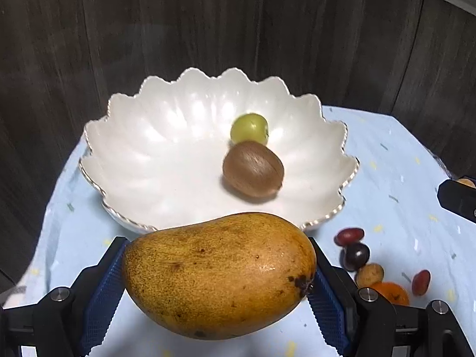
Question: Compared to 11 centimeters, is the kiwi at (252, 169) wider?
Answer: no

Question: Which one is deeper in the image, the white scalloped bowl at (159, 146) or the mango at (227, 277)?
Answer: the white scalloped bowl

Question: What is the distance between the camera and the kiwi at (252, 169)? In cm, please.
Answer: 25.5 centimeters

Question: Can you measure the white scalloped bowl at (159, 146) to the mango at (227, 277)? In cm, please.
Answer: 27.4 centimeters

